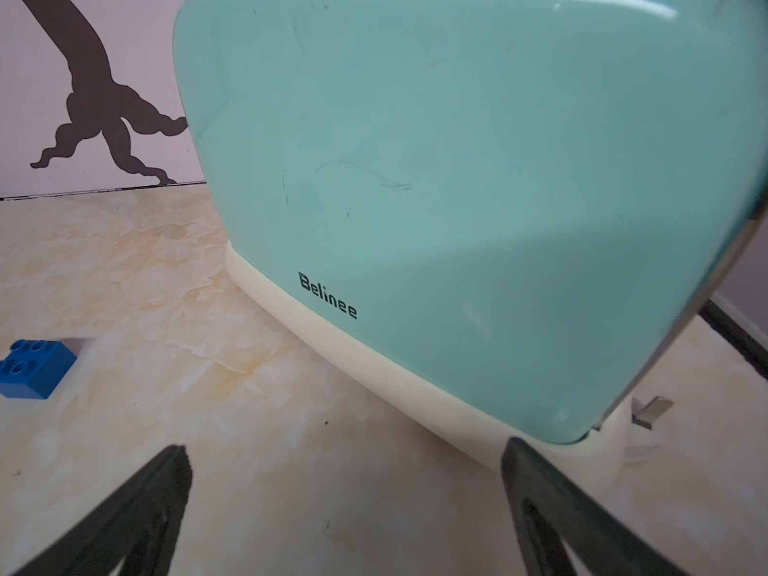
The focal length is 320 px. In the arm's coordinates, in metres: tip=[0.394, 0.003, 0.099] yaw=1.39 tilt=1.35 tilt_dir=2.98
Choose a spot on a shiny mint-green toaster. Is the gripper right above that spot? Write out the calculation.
Shiny mint-green toaster: pixel (493, 175)
Going straight down, the gripper lands at: (362, 552)
Gap right in the picture ≈ 0.043 m
Gap up in the picture ≈ 0.040 m
Picture right, in the arm's axes = (cos(yaw), sin(yaw)) = (cos(1.39), sin(1.39)) = (0.180, 0.984)
Picture up, in the arm's axes = (-sin(yaw), cos(yaw)) = (-0.984, 0.180)
Move = gap right * picture right + gap up * picture up = 0.043 * (0.180, 0.984) + 0.040 * (-0.984, 0.180) = (-0.032, 0.050) m
New position = tip + move = (0.394, 0.003) + (-0.032, 0.050) = (0.362, 0.053) m
Length of the move = sqrt((-0.032)^2 + 0.050^2) = 0.059 m
Lined up (within 0.02 m)? 0.059 >= 0.02, so no
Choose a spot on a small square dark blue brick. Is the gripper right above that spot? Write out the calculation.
Small square dark blue brick: pixel (33, 369)
Going straight down, the gripper lands at: (362, 552)
Gap right in the picture ≈ -0.215 m
Gap up in the picture ≈ 0.088 m
Picture right, in the arm's axes = (cos(yaw), sin(yaw)) = (cos(1.39), sin(1.39)) = (0.180, 0.984)
Picture up, in the arm's axes = (-sin(yaw), cos(yaw)) = (-0.984, 0.180)
Move = gap right * picture right + gap up * picture up = -0.215 * (0.180, 0.984) + 0.088 * (-0.984, 0.180) = (-0.125, -0.196) m
New position = tip + move = (0.394, 0.003) + (-0.125, -0.196) = (0.269, -0.193) m
Length of the move = sqrt((-0.125)^2 + (-0.196)^2) = 0.232 m
Lined up (within 0.02 m)? 0.232 >= 0.02, so no
